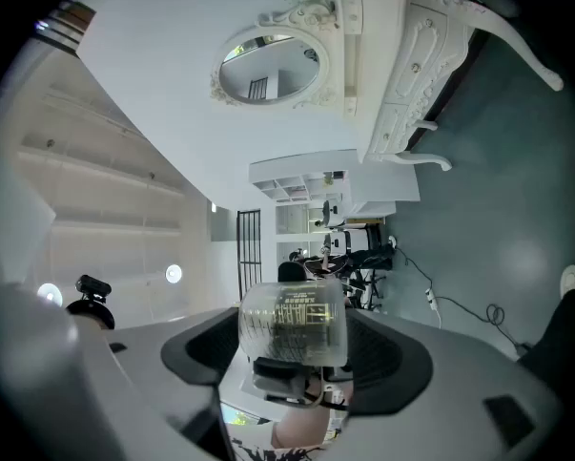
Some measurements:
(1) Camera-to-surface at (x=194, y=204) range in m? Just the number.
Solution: 4.22
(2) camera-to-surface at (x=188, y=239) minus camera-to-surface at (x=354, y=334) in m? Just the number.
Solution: 3.89
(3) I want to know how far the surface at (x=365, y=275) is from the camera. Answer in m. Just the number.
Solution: 2.75
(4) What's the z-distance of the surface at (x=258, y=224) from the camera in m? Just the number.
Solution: 4.16
